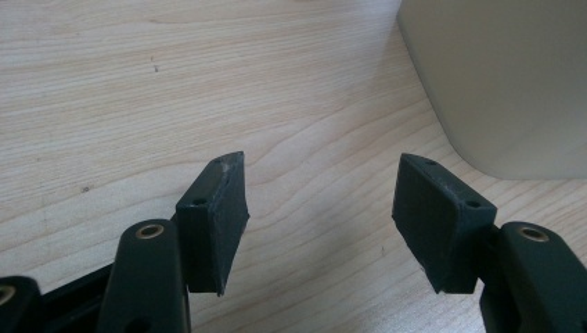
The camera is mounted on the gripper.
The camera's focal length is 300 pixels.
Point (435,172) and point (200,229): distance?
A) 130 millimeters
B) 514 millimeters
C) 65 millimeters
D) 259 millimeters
C
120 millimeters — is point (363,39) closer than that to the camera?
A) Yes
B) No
B
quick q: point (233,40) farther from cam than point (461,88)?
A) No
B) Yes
B
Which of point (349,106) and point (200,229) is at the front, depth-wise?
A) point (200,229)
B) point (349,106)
A
